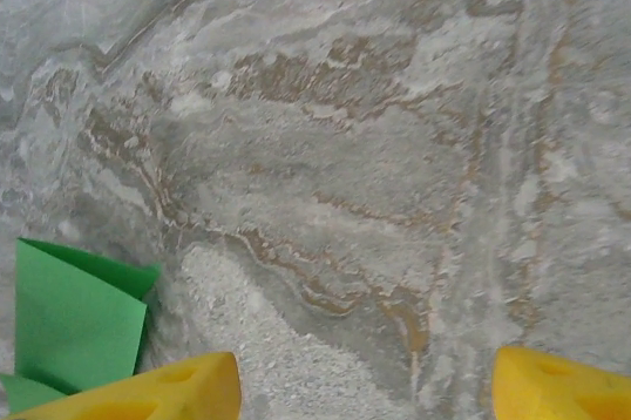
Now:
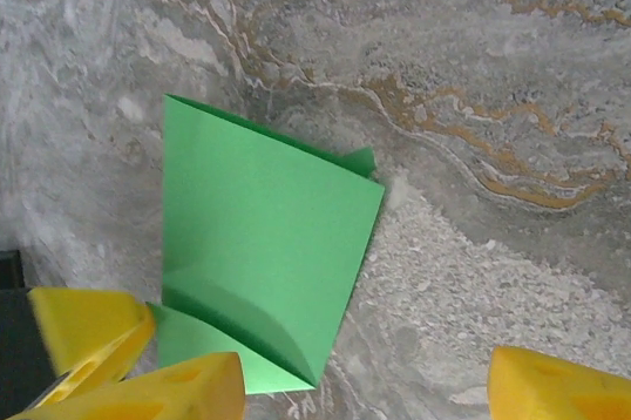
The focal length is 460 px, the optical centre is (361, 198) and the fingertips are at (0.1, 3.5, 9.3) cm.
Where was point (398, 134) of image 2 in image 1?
[258, 265]
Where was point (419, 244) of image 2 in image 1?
[269, 336]
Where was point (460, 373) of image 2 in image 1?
out of view
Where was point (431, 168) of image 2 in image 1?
[276, 287]
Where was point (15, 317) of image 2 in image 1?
out of view
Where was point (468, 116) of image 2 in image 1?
[296, 258]
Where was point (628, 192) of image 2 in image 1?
[371, 305]
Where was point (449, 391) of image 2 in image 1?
out of view
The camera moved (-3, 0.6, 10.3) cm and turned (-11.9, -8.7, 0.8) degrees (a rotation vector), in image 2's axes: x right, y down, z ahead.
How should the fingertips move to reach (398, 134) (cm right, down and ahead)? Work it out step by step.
In image 1: (258, 265)
Lens distortion: small
Corrected for the turn = (258, 265) rotated by (11.9, 8.7, -0.8) degrees = (331, 169)
Disparity in x = 331 - 398 = -67 px
Pixels from centre = 331 - 361 = -30 px
Depth = (focal length * move right - pixels from centre * move ahead) / disparity = (460 * (-3) - (-30) * 10.3) / (-67) = (-1380 - (-309)) / (-67) = -1071 / (-67) = 16.0 cm
Right of the camera = (x - centre x) * depth / focal length = (398 - 361) * 16.0 / 460 = 1.3 cm
Down from the camera = (y - centre y) * depth / focal length = (134 - 198) * 16.0 / 460 = -2.2 cm
From the fingertips = (right, down, depth) - fingertips = (1.3, -2.2, 16.0) - (0.1, 3.5, 9.3) = (1.2, -5.7, 6.7) cm
Between the fingers? no
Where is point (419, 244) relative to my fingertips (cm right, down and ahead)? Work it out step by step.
In image 1: (269, 336)
Lens distortion: small
Corrected for the turn = (269, 336) rotated by (11.9, 8.7, -0.8) degrees = (344, 236)
Disparity in x = 344 - 419 = -75 px
Pixels from centre = 344 - 361 = -17 px
Depth = (focal length * move right - pixels from centre * move ahead) / disparity = (460 * (-3) - (-17) * 10.3) / (-75) = (-1380 - (-175.1)) / (-75) = -1204.9 / (-75) = 16.1 cm
Right of the camera = (x - centre x) * depth / focal length = (419 - 361) * 16.1 / 460 = 2.0 cm
Down from the camera = (y - centre y) * depth / focal length = (244 - 198) * 16.1 / 460 = 1.6 cm
From the fingertips = (right, down, depth) - fingertips = (2.0, 1.6, 16.1) - (0.1, 3.5, 9.3) = (1.9, -1.9, 6.8) cm
Between the fingers? no
